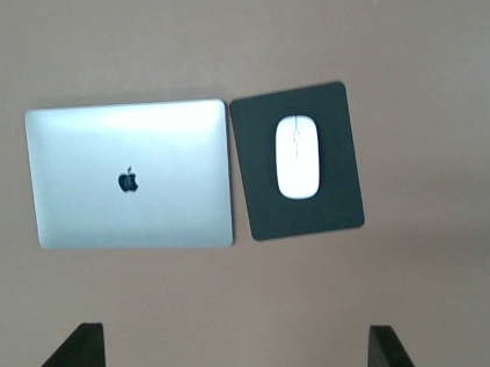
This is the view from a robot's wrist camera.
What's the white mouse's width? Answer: Around 5.7 cm, I'd say.
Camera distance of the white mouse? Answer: 61.1 cm from the camera.
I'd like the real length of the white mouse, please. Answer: Probably 11.4 cm.
